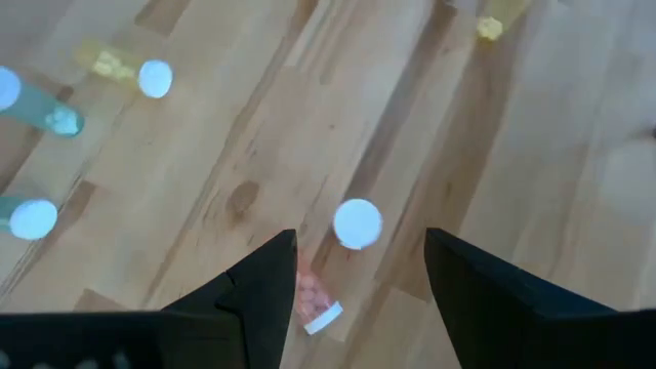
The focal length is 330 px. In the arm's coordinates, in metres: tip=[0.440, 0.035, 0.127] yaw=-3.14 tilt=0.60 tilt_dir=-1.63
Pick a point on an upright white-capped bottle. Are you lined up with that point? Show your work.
Upright white-capped bottle: pixel (358, 224)
Where the gripper would land if lowered vertically: (341, 253)
Error right in the picture ≈ 0.006 m
Error up in the picture ≈ 0.013 m
Picture right, in the arm's axes = (cos(yaw), sin(yaw)) = (cos(-3.14), sin(-3.14)) = (-1.000, -0.002)
Picture up, in the arm's axes = (-sin(yaw), cos(yaw)) = (0.002, -1.000)
Move = error right × picture right + error up × picture up = 0.006 × (-1.000, -0.002) + 0.013 × (0.002, -1.000) = (-0.006, -0.013) m
Target = tip + move = (0.440, 0.035) + (-0.006, -0.013) = (0.434, 0.022) m
Length of the move = √((-0.006)² + (-0.013)²) = 0.014 m
Lined up (within 0.02 m)? 0.014 < 0.02, so yes
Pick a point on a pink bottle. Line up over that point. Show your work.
Pink bottle: pixel (313, 300)
Where the gripper would land if lowered vertically: (341, 253)
Error right in the picture ≈ -0.019 m
Error up in the picture ≈ -0.032 m
Picture right, in the arm's axes = (cos(yaw), sin(yaw)) = (cos(-3.14), sin(-3.14)) = (-1.000, -0.002)
Picture up, in the arm's axes = (-sin(yaw), cos(yaw)) = (0.002, -1.000)
Move = error right × picture right + error up × picture up = -0.019 × (-1.000, -0.002) + (-0.032) × (0.002, -1.000) = (0.019, 0.032) m
Target = tip + move = (0.440, 0.035) + (0.019, 0.032) = (0.459, 0.067) m
Length of the move = √(0.019² + 0.032²) = 0.037 m
Lined up to begin with (within 0.02 m)? 0.037 ≥ 0.02, so no
